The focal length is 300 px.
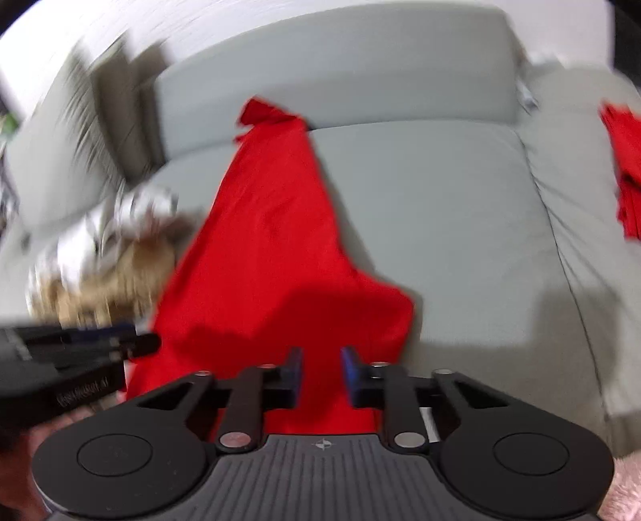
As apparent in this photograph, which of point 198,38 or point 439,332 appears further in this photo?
point 198,38

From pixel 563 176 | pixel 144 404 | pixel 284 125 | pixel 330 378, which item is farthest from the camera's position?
pixel 284 125

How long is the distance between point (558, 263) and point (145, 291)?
18.00 inches

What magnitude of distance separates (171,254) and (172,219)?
2.40 inches

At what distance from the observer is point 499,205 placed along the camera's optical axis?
325 millimetres

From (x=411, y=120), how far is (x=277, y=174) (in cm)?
29.3

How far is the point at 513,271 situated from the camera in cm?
26.1

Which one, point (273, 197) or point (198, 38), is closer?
point (273, 197)

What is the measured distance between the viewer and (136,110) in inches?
24.64

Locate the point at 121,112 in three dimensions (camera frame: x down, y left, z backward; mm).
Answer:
(-471, 577, -591)

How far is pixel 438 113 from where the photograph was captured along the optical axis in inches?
19.20

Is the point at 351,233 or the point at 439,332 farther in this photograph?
the point at 351,233

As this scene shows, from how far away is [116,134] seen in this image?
610 millimetres

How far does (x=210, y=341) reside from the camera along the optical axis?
257 mm

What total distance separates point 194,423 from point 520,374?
234 mm

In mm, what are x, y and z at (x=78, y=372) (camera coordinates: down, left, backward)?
(46, 123, -104)

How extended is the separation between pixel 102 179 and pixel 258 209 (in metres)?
0.57

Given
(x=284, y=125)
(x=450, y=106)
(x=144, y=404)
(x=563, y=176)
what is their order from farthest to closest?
(x=284, y=125), (x=450, y=106), (x=563, y=176), (x=144, y=404)

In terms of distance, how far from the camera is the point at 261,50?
0.51 metres

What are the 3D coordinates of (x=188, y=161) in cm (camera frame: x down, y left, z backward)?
(-30.1, 35.0, -65.8)

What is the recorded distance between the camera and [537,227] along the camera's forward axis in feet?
0.97

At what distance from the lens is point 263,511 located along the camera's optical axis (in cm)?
3.6

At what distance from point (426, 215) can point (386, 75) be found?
13.94 inches
